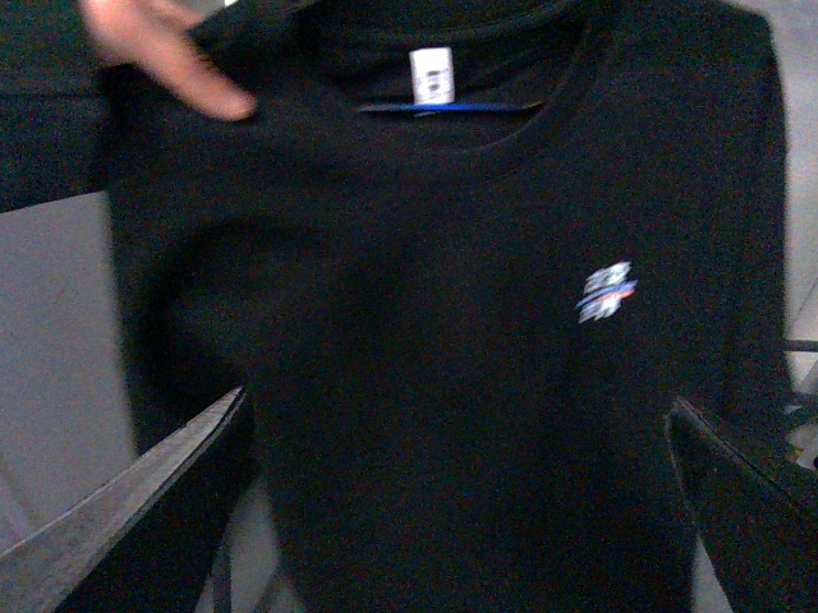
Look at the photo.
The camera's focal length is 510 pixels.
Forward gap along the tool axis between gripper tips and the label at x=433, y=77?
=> Estimated 198 mm.
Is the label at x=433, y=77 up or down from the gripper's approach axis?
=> Go up.
